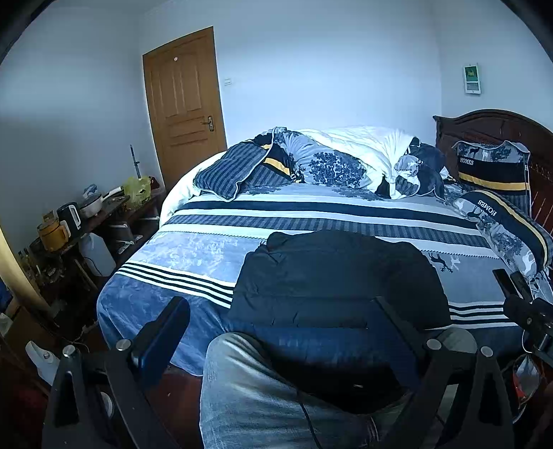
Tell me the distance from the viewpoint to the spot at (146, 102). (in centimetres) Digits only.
213.0
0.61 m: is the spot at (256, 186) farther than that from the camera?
yes
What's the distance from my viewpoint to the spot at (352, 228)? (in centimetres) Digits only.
82.2
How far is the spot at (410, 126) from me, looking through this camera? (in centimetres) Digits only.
186.4
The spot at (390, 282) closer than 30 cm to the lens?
no
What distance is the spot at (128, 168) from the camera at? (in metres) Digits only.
2.062
